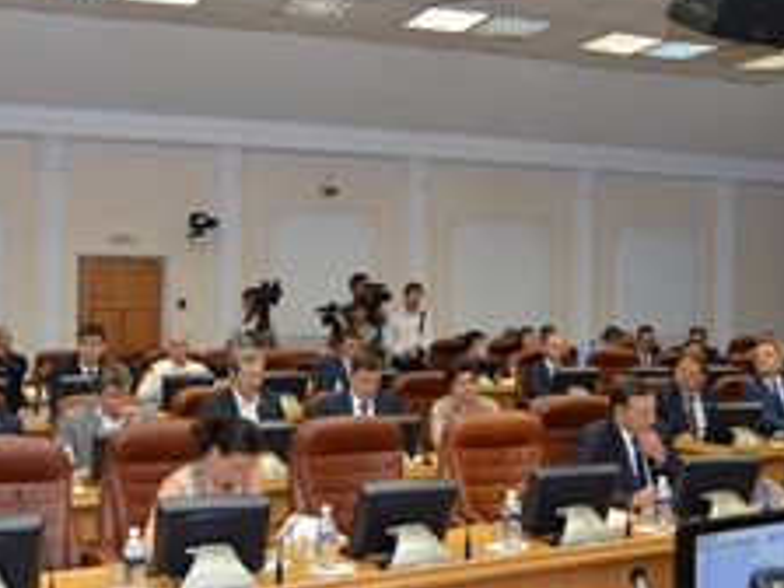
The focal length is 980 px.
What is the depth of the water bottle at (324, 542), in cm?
337.0
